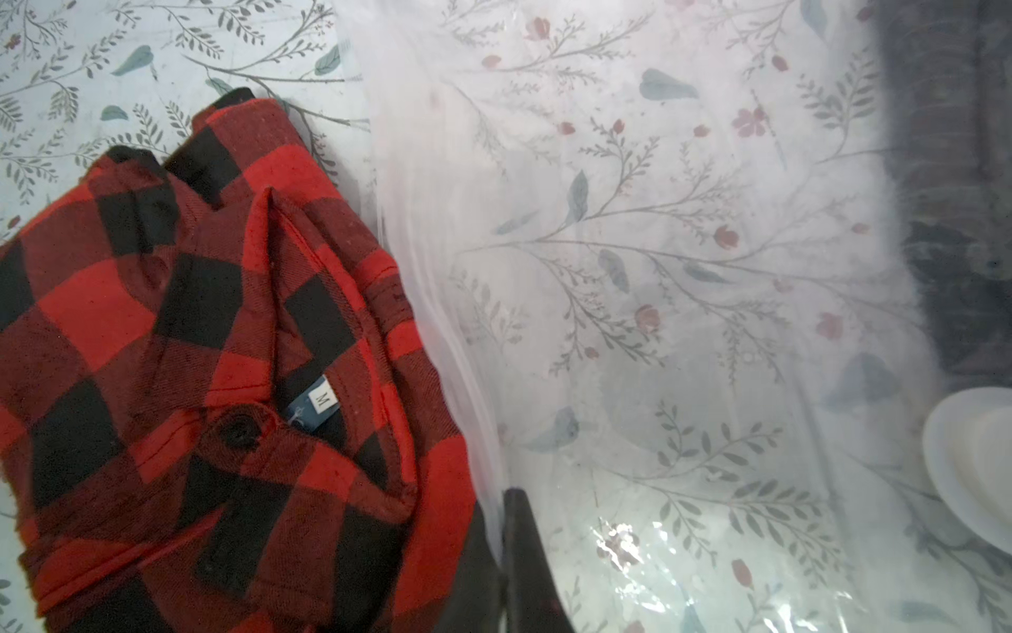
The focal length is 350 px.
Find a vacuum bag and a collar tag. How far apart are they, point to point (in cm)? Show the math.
Vacuum bag: at (657, 275), depth ~ 17.2 cm
Collar tag: at (322, 399), depth ~ 16.2 cm
Offset in the image plane ~ 16.7 cm
Depth offset = 17.2 - 16.2 = 1.0 cm
Total distance = sqrt(offset in the image plane**2 + depth offset**2) = sqrt(16.7**2 + 1.0**2) = 16.7 cm
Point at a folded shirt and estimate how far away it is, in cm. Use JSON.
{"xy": [137, 329], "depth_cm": 16.8}
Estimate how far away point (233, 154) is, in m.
0.189
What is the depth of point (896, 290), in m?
0.158
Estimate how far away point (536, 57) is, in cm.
20.6
